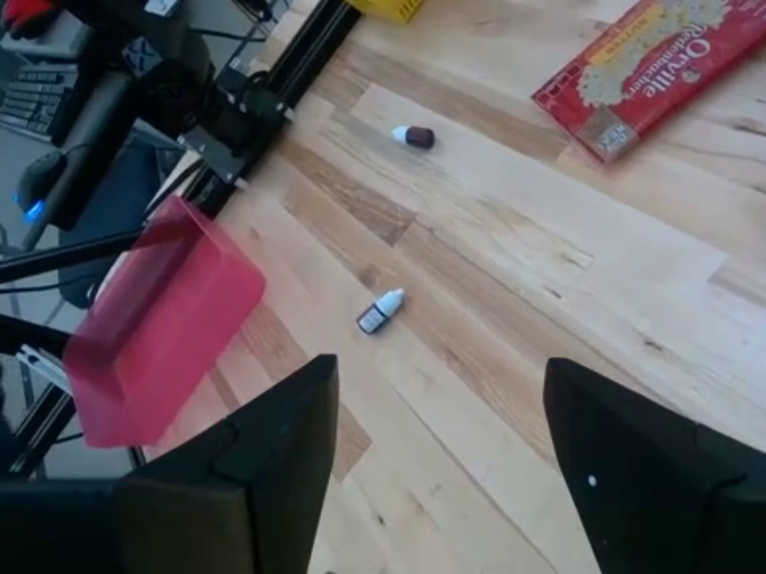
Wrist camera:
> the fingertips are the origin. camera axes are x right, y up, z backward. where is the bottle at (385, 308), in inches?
(-0.8, 0.1, -13.2)
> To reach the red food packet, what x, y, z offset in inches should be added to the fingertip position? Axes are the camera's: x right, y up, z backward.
(7.7, 7.9, -10.6)
